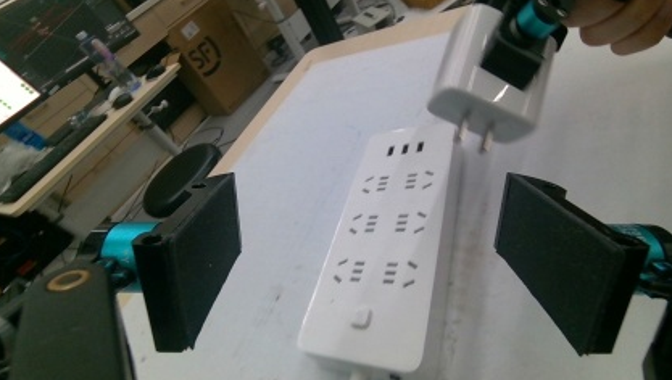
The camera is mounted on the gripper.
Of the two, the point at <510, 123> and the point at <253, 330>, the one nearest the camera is the point at <510, 123>.
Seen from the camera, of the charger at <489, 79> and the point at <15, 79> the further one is the point at <15, 79>.
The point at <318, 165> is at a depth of 0.417 meters.
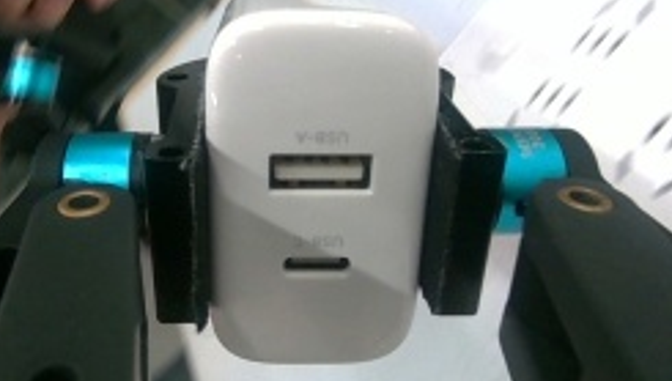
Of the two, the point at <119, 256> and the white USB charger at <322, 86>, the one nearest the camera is the point at <119, 256>.
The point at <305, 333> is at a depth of 0.100 meters.
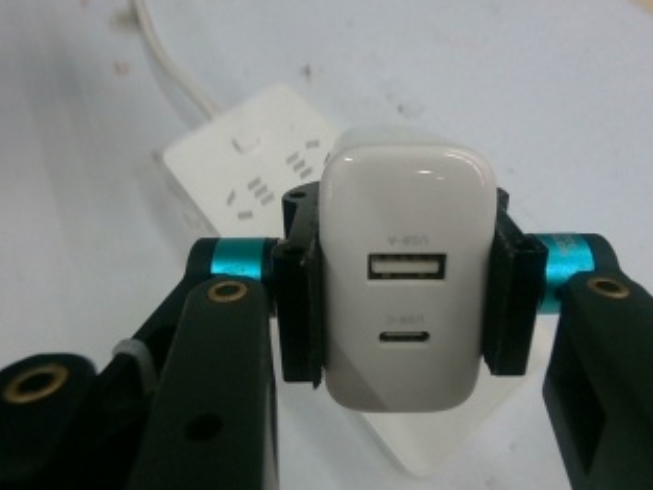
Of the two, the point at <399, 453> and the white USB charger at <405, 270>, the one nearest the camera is the white USB charger at <405, 270>.
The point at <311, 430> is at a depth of 0.213 meters.
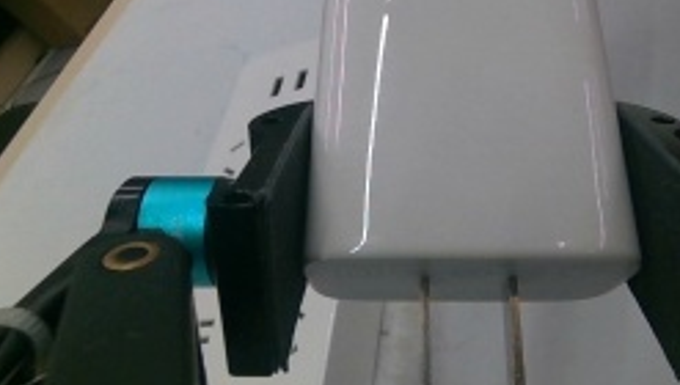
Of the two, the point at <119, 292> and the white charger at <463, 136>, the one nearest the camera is the point at <119, 292>.
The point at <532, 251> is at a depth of 0.084 meters.
